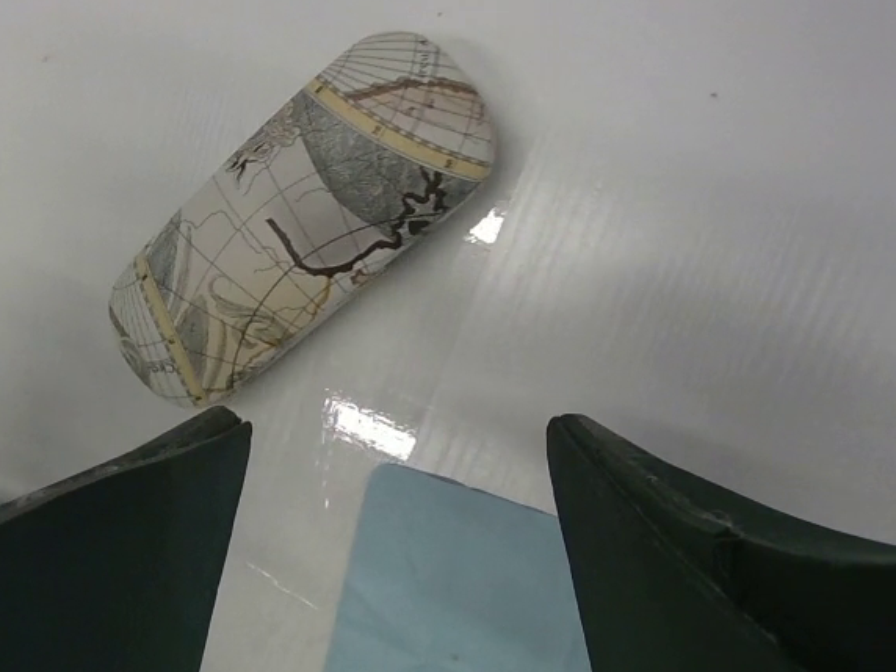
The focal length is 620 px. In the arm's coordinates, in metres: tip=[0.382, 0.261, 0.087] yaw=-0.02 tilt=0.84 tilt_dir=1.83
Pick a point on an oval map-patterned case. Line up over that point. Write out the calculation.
Oval map-patterned case: at (379, 148)
Going straight down, the gripper lands at: (461, 383)
Offset right in the image ≈ -0.019 m
Offset up in the image ≈ 0.076 m
Image right, in the arm's axes = (cos(yaw), sin(yaw)) = (cos(-0.02), sin(-0.02)) = (1.000, -0.020)
Image up, in the arm's axes = (-sin(yaw), cos(yaw)) = (0.020, 1.000)
Move = offset right × image right + offset up × image up = -0.019 × (1.000, -0.020) + 0.076 × (0.020, 1.000) = (-0.017, 0.076) m
Goal = tip + move = (0.382, 0.261) + (-0.017, 0.076) = (0.365, 0.337) m
Length of the move = √((-0.017)² + 0.076²) = 0.078 m
Lined up before moving (within 0.02 m)? 0.078 ≥ 0.02, so no
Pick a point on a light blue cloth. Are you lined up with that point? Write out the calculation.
Light blue cloth: at (459, 633)
Going straight down, the gripper lands at: (461, 383)
Offset right in the image ≈ 0.000 m
Offset up in the image ≈ -0.095 m
Image right, in the arm's axes = (cos(yaw), sin(yaw)) = (cos(-0.02), sin(-0.02)) = (1.000, -0.020)
Image up, in the arm's axes = (-sin(yaw), cos(yaw)) = (0.020, 1.000)
Move = offset right × image right + offset up × image up = 0.000 × (1.000, -0.020) + (-0.095) × (0.020, 1.000) = (-0.002, -0.095) m
Goal = tip + move = (0.382, 0.261) + (-0.002, -0.095) = (0.380, 0.166) m
Length of the move = √((-0.002)² + (-0.095)²) = 0.095 m
Lined up (within 0.02 m)? 0.095 ≥ 0.02, so no
